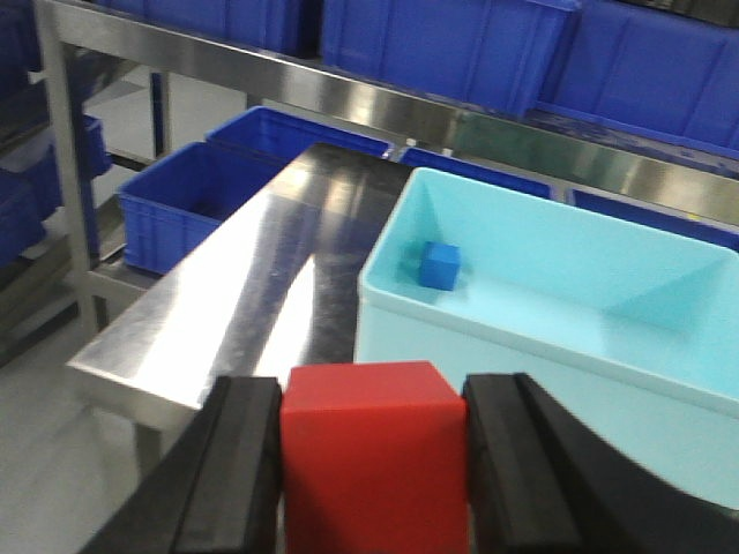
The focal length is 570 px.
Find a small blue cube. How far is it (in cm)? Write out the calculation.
Position in the image: (439, 263)
Endpoints: (435, 288), (444, 244)
Span in pixels = sqrt((444 - 435)^2 + (288 - 244)^2) = 45 px
True span ≈ 4.6 cm
Depth = focal length * true span / span in pixels = 570 * 4.6 / 45 = 58.3 cm
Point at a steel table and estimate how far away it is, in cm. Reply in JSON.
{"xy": [248, 294], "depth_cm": 52.0}
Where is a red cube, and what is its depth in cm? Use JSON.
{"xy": [372, 456], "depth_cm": 10.2}
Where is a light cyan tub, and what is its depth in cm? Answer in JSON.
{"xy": [543, 313], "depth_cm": 57.1}
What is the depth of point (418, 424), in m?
0.102
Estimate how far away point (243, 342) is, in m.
0.466
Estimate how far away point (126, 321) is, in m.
0.461
